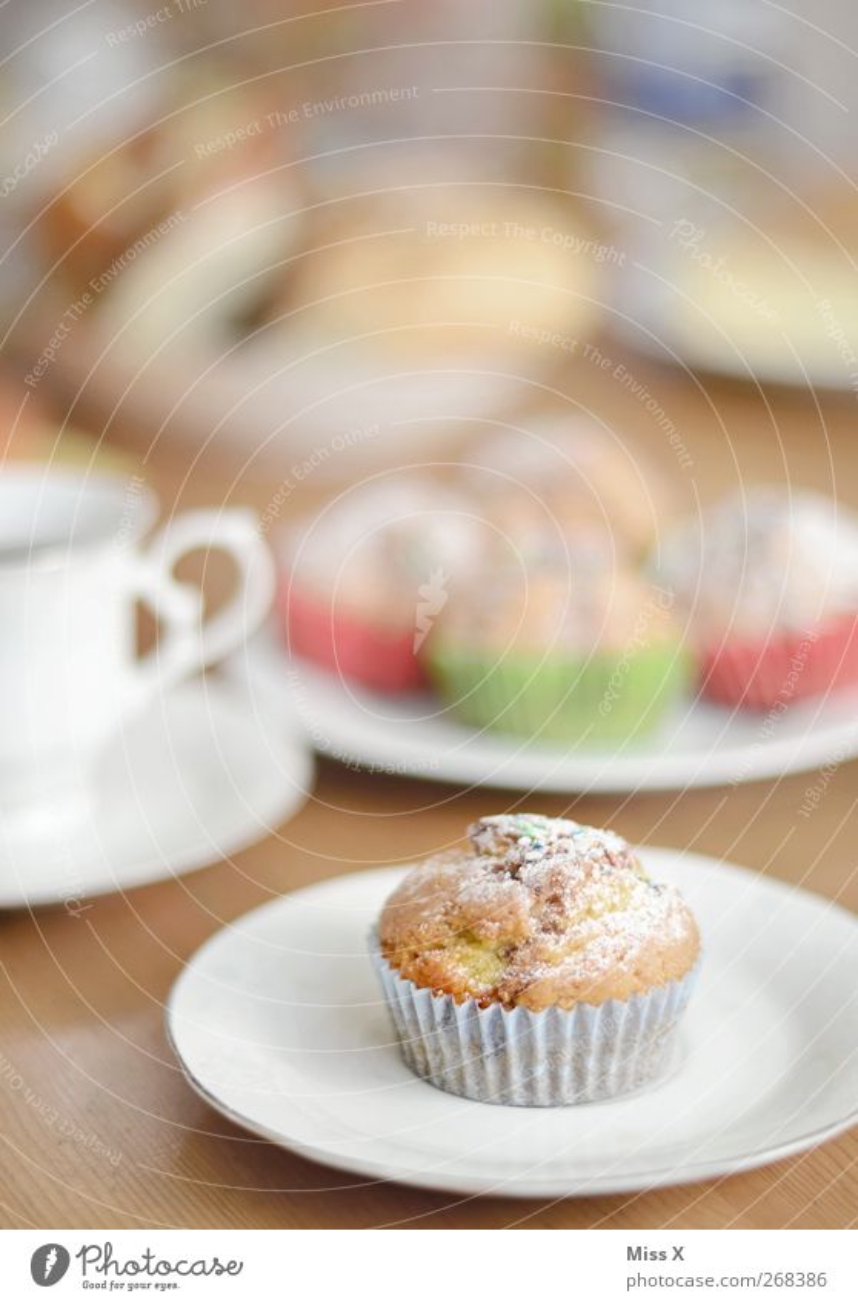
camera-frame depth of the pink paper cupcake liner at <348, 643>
About 65.3 cm.
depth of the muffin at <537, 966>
About 47.7 cm.
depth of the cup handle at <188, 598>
About 61.0 cm.
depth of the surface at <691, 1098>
About 47.0 cm.
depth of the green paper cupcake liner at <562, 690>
About 62.7 cm.
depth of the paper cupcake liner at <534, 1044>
About 47.4 cm.
